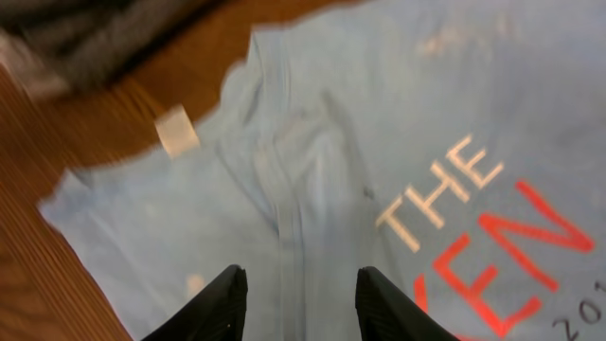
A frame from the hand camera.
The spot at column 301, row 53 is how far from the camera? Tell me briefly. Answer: The spot at column 301, row 53 lies at roughly 10.1 in from the camera.
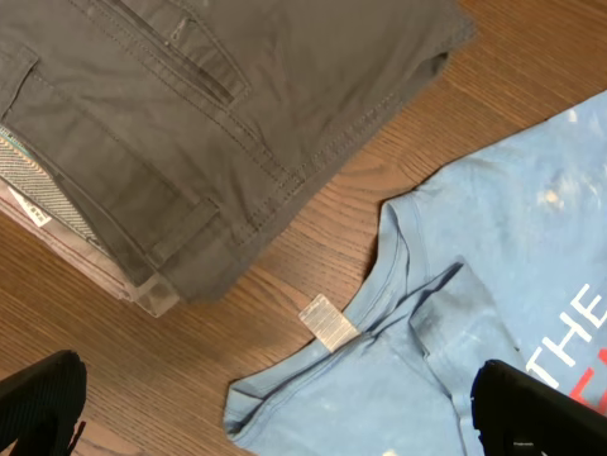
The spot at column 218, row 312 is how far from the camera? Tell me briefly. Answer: The spot at column 218, row 312 lies at roughly 12.3 in from the camera.
